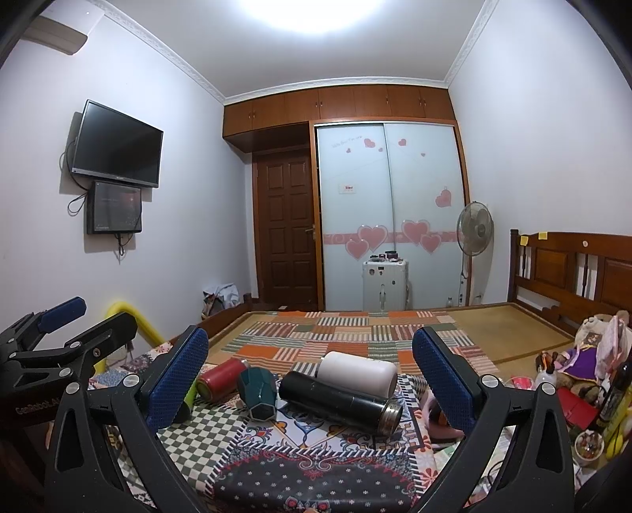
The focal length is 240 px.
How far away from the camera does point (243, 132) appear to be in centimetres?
234.5

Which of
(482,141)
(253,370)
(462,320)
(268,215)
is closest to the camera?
(253,370)

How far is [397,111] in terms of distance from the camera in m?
2.03

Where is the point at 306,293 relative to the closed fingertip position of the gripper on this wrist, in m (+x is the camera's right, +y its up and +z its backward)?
(-0.029, -0.353, -2.909)

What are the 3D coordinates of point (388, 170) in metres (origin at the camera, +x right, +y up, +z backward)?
(0.764, 0.880, -2.150)

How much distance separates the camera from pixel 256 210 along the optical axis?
3060mm

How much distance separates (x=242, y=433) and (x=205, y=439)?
62mm

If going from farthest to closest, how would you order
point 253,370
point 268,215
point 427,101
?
point 268,215, point 427,101, point 253,370

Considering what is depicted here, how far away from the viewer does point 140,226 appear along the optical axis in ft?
4.14

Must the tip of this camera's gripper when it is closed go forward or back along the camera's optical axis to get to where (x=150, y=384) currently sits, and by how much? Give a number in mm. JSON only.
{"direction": "back", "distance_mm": 65}

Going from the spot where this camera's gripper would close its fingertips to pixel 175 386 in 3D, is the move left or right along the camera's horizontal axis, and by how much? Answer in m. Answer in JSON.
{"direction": "left", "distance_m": 0.053}

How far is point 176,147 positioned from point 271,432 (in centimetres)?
208.0

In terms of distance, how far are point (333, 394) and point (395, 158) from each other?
229.8cm

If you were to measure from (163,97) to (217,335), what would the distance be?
183.5 cm

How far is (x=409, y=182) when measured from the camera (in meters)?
2.12

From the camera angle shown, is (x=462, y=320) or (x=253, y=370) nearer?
(x=253, y=370)

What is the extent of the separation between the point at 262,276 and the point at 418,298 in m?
1.93

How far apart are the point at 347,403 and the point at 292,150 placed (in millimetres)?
3073

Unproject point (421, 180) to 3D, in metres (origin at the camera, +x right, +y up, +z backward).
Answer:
(1.083, 0.787, -2.090)

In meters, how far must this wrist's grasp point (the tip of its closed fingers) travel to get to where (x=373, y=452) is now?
0.28

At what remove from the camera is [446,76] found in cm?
169.7

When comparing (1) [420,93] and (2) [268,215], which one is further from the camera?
(2) [268,215]

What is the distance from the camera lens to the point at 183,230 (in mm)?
1829

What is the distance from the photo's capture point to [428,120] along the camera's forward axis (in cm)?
196.8

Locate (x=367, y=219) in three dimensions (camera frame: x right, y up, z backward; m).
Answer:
(0.558, 0.403, -2.248)

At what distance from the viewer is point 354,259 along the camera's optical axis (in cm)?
231.0
